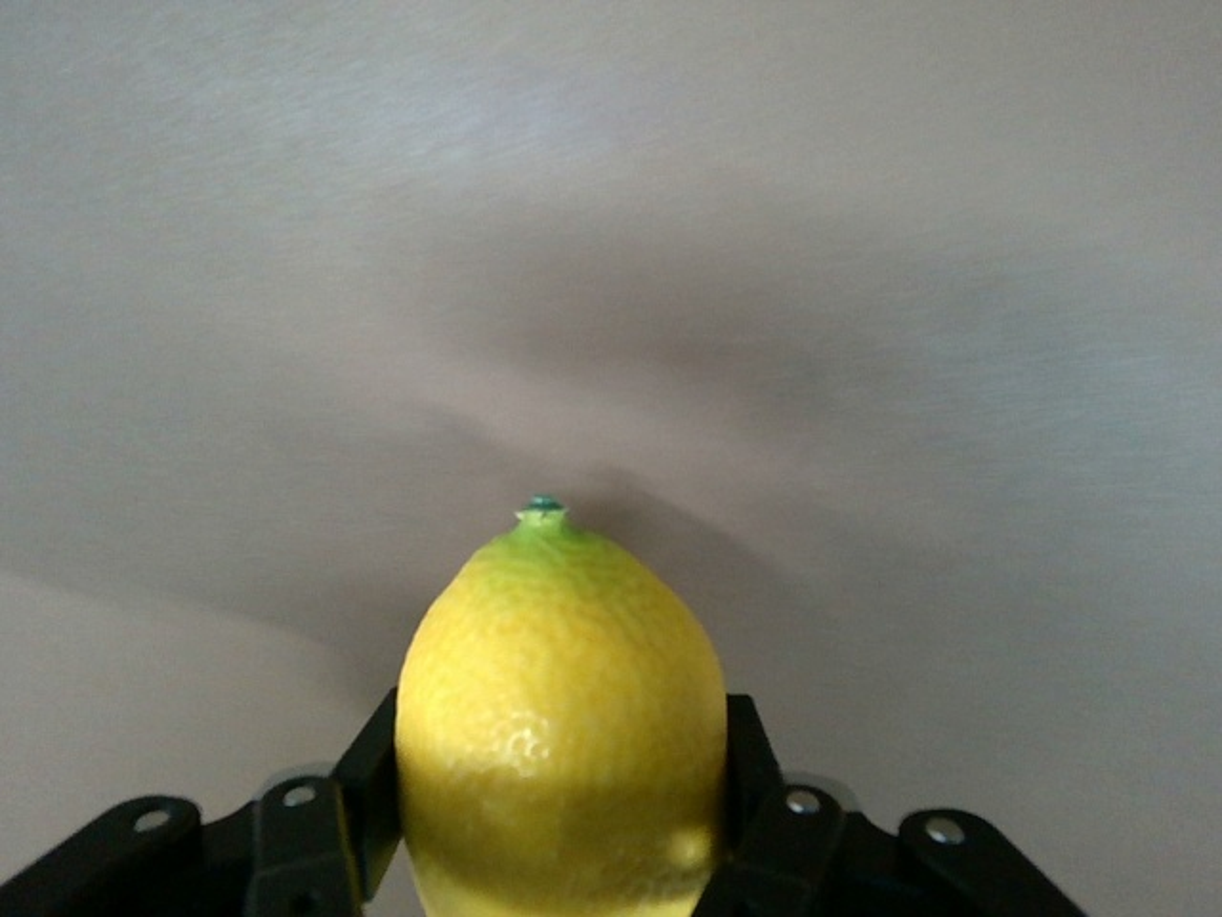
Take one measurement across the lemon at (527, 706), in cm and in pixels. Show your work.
True size: about 5.8 cm
Edge pixels: (398, 706), (724, 706)
Size in pixels = 724 - 398 = 326 px
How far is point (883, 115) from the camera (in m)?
0.15
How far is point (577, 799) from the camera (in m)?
0.11
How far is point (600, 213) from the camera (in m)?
0.15
